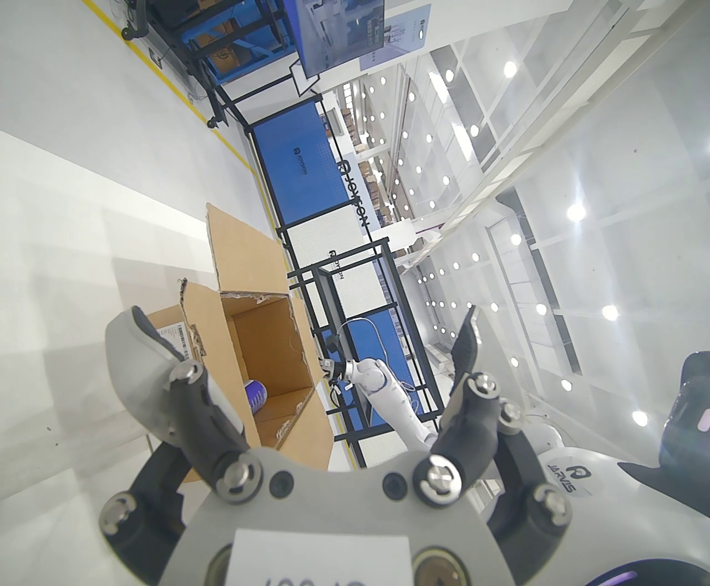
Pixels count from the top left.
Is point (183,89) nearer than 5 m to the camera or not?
Yes.

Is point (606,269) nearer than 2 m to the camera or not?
No.

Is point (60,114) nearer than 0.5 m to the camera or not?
No.

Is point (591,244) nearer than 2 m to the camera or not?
No.

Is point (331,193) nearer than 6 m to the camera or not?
Yes.

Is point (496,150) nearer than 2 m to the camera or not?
No.

